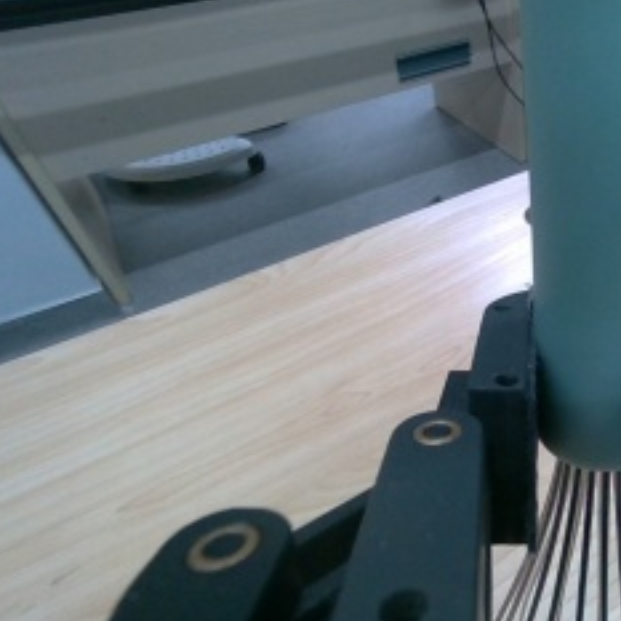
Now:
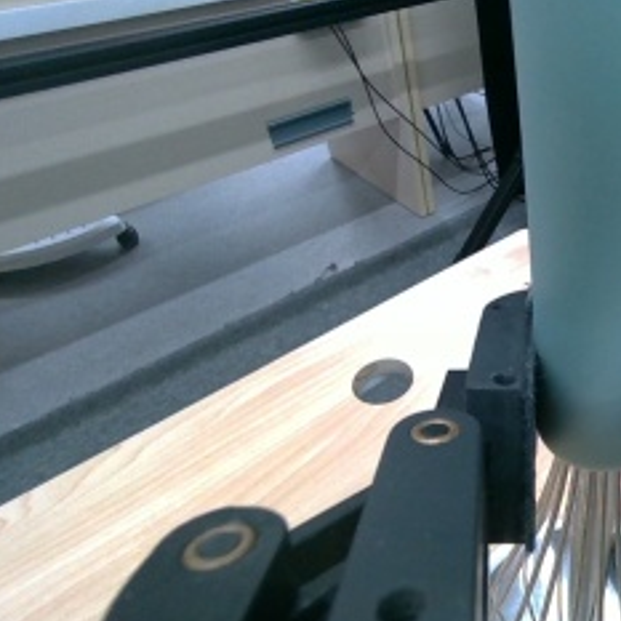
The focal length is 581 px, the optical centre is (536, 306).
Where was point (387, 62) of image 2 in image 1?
[506, 7]
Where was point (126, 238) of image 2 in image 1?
[255, 162]
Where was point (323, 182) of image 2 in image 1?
[428, 127]
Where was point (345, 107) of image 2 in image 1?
[464, 48]
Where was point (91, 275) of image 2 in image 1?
[225, 192]
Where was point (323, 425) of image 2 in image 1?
[501, 239]
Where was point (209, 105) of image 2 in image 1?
[350, 34]
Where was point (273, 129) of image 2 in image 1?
[401, 62]
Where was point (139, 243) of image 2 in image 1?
[266, 169]
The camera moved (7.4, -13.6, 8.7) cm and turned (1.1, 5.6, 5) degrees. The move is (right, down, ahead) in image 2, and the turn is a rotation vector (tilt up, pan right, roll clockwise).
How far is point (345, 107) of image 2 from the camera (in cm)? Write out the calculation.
In image 1: (464, 48)
Lens distortion: small
Without the rotation = (464, 48) rotated by (-1.1, -5.6, -5) degrees = (384, 66)
Shift in y = 66 - 107 = -41 px
Pixels from centre = 66 - 306 = -240 px
Depth = (focal length × move down - pixels from centre × move ahead) / shift = (581 × (-13.6) - (-240) × 8.7) / (-41) = (-7901.6 - (-2088)) / (-41) = -5813.6 / (-41) = 141.8 cm
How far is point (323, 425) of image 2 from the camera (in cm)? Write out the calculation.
In image 1: (501, 239)
Lens distortion: small
Without the rotation = (501, 239) rotated by (-1.1, -5.6, -5) degrees = (438, 255)
Shift in y = 255 - 425 = -170 px
Pixels from centre = 255 - 306 = -51 px
Depth = (focal length × move down - pixels from centre × move ahead) / shift = (581 × (-13.6) - (-51) × 8.7) / (-170) = (-7901.6 - (-443.7)) / (-170) = -7457.9 / (-170) = 43.9 cm
